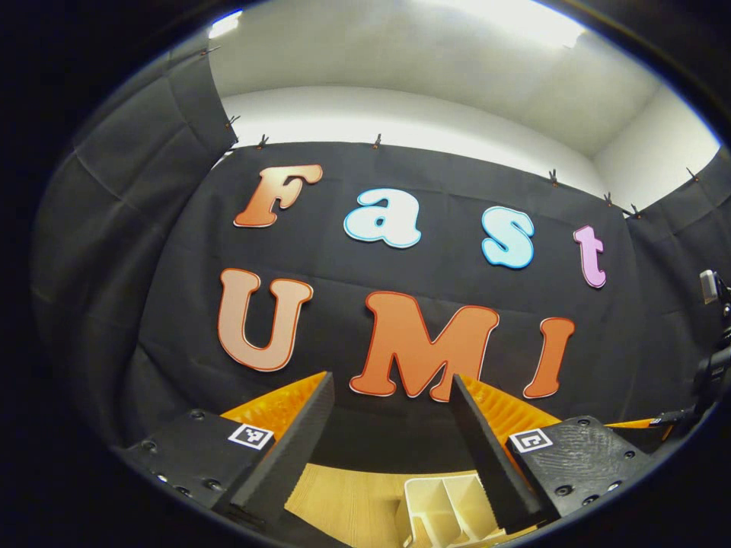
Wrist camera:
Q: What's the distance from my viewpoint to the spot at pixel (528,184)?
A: 77.5cm.
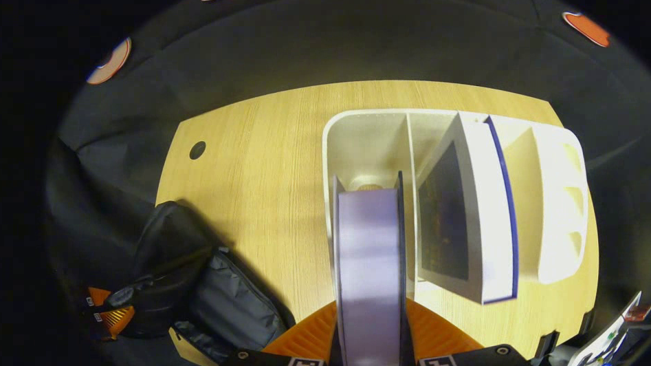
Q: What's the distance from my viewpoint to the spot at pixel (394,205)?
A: 11.4cm.
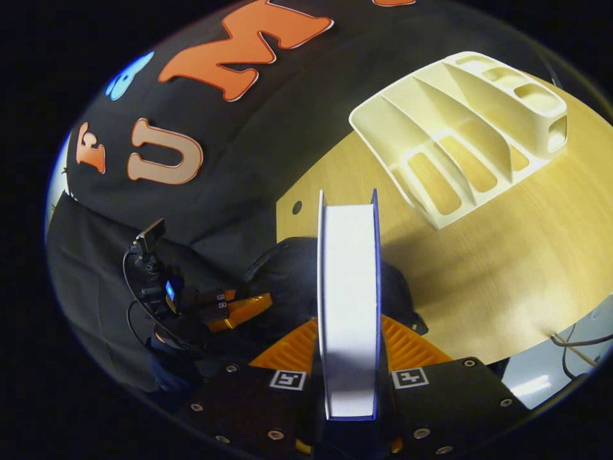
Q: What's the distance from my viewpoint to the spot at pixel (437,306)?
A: 27.6cm.
